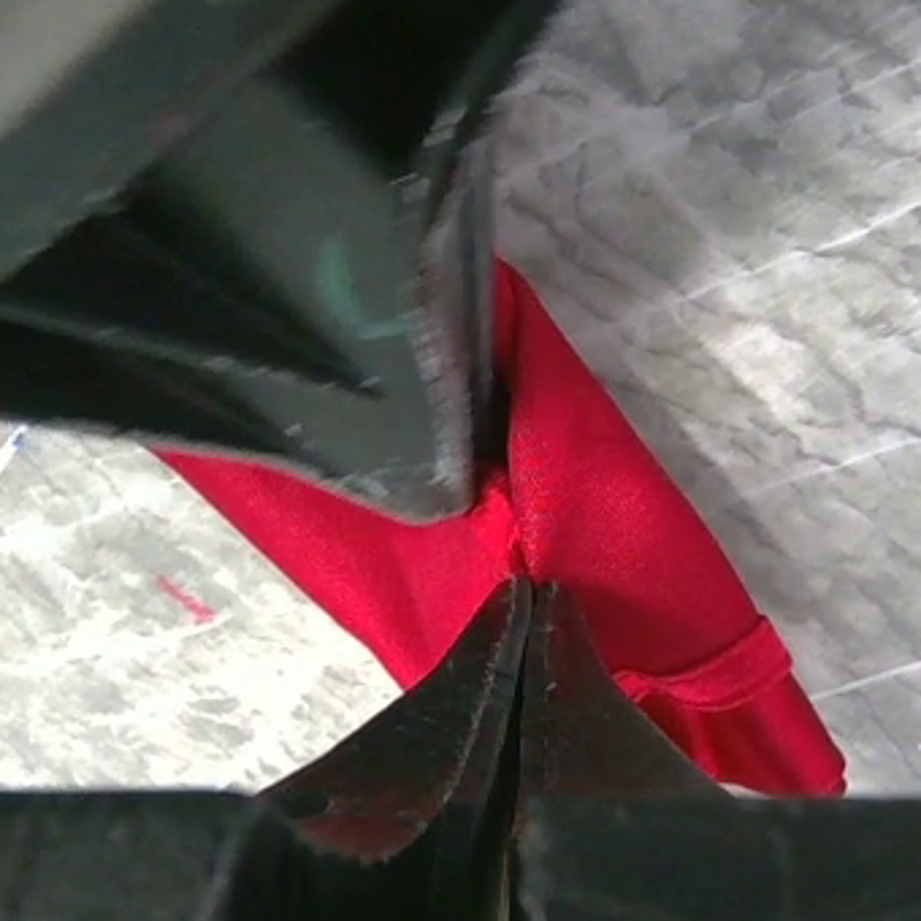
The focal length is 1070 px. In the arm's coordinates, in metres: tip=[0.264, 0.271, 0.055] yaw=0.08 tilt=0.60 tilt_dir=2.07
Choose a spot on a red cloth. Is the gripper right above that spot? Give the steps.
Red cloth: at (583, 513)
Going straight down, the gripper lands at: (606, 507)
Error right in the picture: about 0.005 m, ignoring height (the point only appears left of the landing spot because of the viewpoint)
Error up in the picture: about 0.012 m
Picture right, in the arm's axes = (cos(yaw), sin(yaw)) = (cos(0.08), sin(0.08)) = (0.997, 0.080)
Picture up, in the arm's axes = (-sin(yaw), cos(yaw)) = (-0.080, 0.997)
Move = error right * picture right + error up * picture up = 0.005 * (0.997, 0.080) + 0.012 * (-0.080, 0.997) = (0.004, 0.012) m
New position = tip + move = (0.264, 0.271) + (0.004, 0.012) = (0.268, 0.283) m
Length of the move = sqrt(0.004^2 + 0.012^2) = 0.013 m
Lined up (within 0.02 m)? 0.013 < 0.02, so yes
